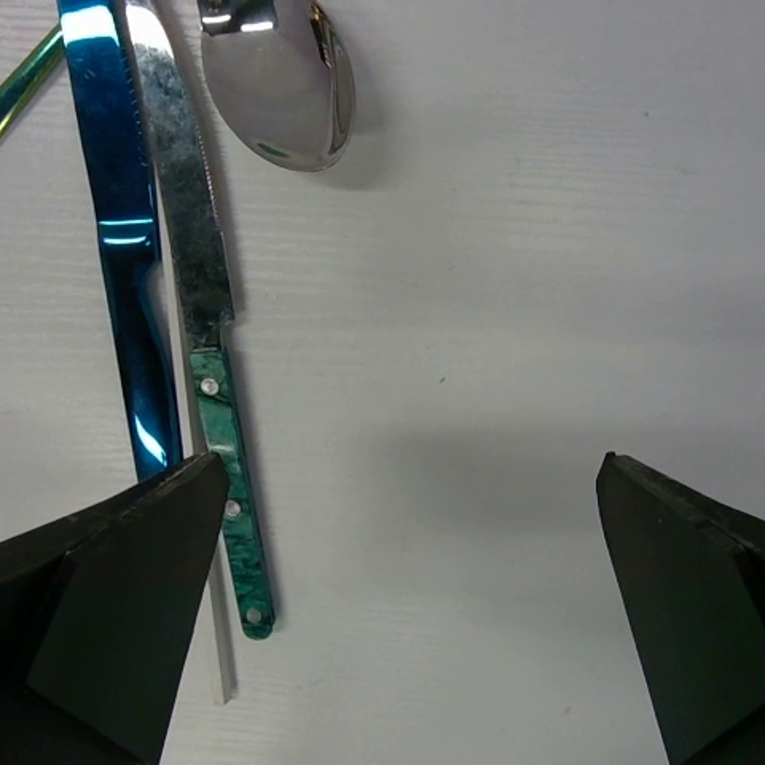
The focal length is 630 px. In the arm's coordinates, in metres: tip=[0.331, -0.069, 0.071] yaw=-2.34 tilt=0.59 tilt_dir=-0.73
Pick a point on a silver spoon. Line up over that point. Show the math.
Silver spoon: pixel (276, 59)
Where the gripper would land: (416, 386)
Offset right in the image ≈ -0.036 m
Offset up in the image ≈ 0.099 m
Image right, in the arm's axes = (cos(yaw), sin(yaw)) = (cos(-2.34), sin(-2.34)) = (-0.696, -0.718)
Image up, in the arm's axes = (-sin(yaw), cos(yaw)) = (0.718, -0.696)
Move = offset right × image right + offset up × image up = -0.036 × (-0.696, -0.718) + 0.099 × (0.718, -0.696) = (0.096, -0.043) m
Target = tip + move = (0.331, -0.069) + (0.096, -0.043) = (0.427, -0.112) m
Length of the move = √(0.096² + (-0.043)²) = 0.105 m
Lined up before the move (within 0.02 m)? 0.105 ≥ 0.02, so no
